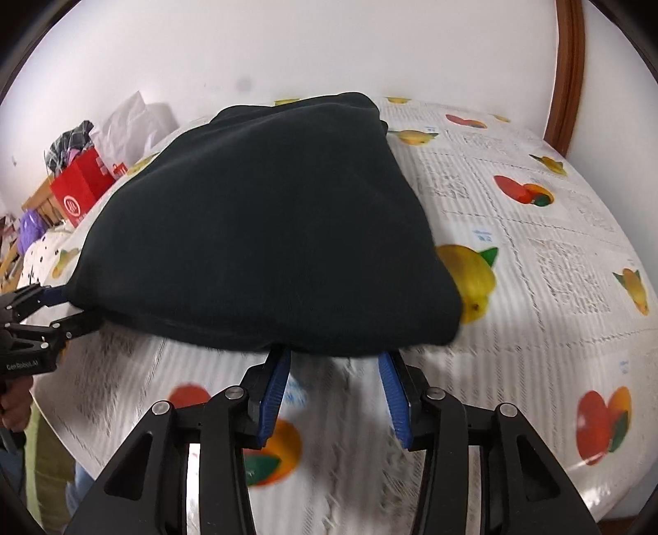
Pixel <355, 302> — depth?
Roughly 107 mm from the viewpoint.
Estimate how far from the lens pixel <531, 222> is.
It's 182 mm away.
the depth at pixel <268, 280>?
Approximately 113 mm.
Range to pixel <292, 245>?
Maybe 120 mm.
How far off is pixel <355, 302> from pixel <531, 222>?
About 203 mm apart.
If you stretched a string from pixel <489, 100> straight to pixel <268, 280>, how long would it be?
The distance is about 651 mm.
